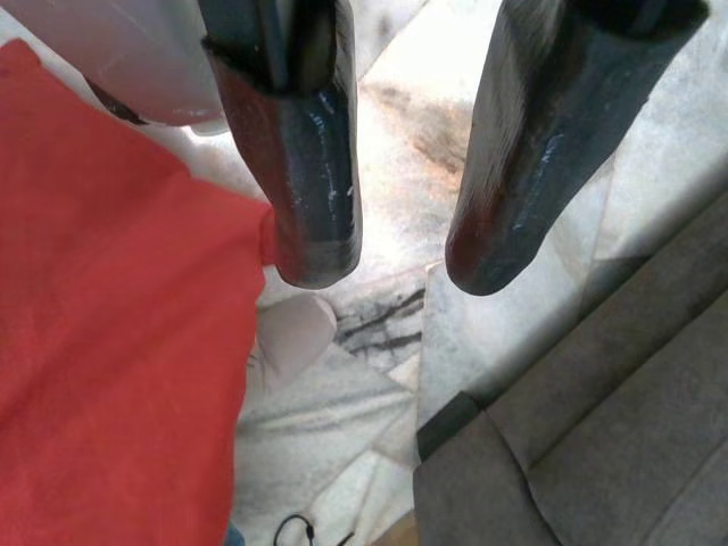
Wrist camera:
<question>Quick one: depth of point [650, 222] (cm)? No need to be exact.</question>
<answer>73 centimetres</answer>
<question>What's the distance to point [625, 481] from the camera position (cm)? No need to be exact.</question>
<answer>47 centimetres</answer>
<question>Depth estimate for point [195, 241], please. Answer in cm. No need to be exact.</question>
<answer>41 centimetres</answer>
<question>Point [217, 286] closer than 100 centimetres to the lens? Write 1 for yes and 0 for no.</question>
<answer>1</answer>
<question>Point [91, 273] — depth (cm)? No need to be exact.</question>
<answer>31 centimetres</answer>
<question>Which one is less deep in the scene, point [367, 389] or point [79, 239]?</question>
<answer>point [79, 239]</answer>
